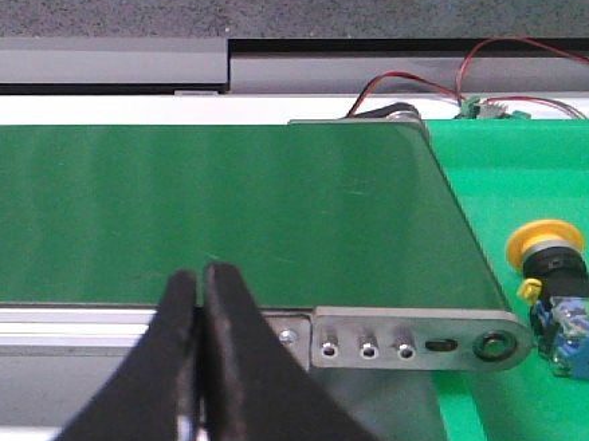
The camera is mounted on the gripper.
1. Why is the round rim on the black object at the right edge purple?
The rim isn't purple; it is yellow-orange.
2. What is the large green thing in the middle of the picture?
It looks like a flat green conveyor belt in a metal frame.
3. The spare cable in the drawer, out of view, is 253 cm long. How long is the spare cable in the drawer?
253 cm
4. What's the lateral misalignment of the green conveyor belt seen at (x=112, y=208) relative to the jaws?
Left: 4.7 centimeters.
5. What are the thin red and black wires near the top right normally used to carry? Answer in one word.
Electricity
